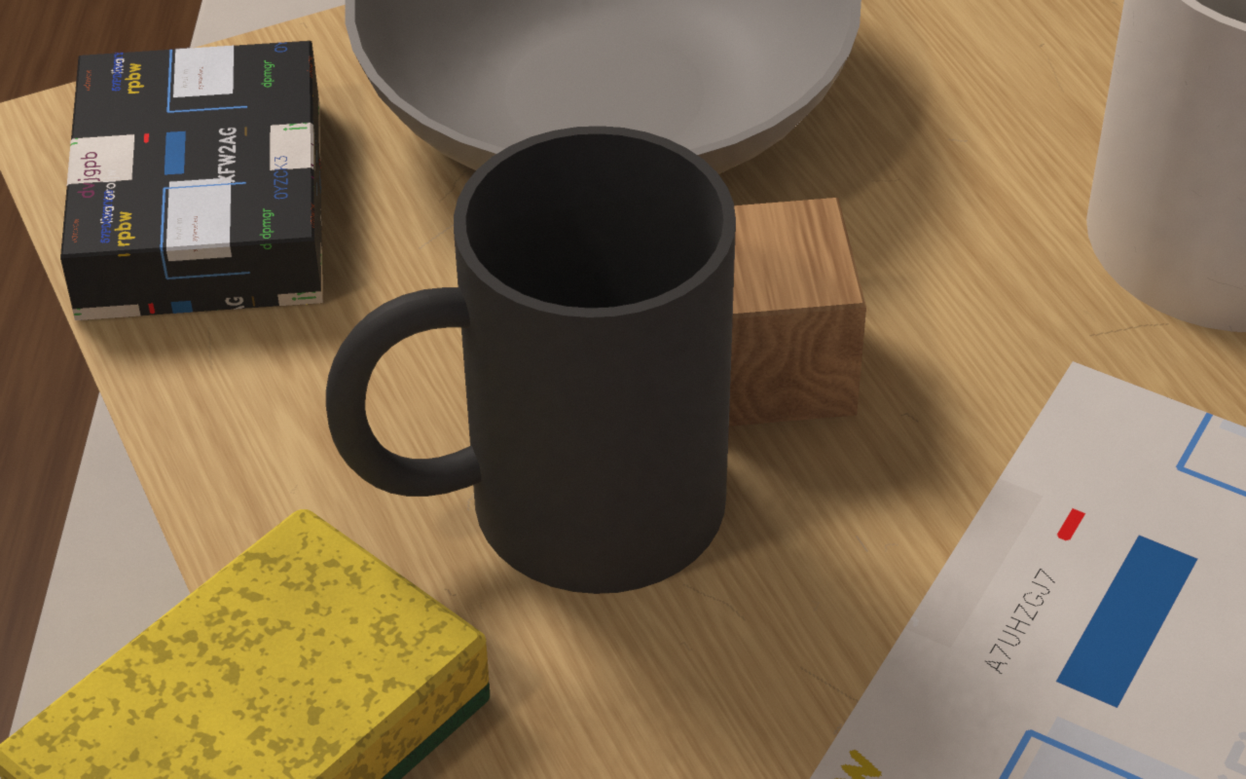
(1) what depth is the mug near 573,387 at
Roughly is fine.
Solution: 23 inches
(2) what depth is the bowl near 603,68 at
Roughly is fine.
Solution: 31 inches
(3) what depth is the spot at pixel 219,623 at
Roughly is fine.
Solution: 24 inches
(4) what depth is the block near 794,315 at
Roughly is fine.
Solution: 26 inches
(5) what depth is the box near 194,181 at
Roughly is fine.
Solution: 28 inches
(6) what depth is the spot at pixel 686,207 at
Roughly is fine.
Solution: 25 inches
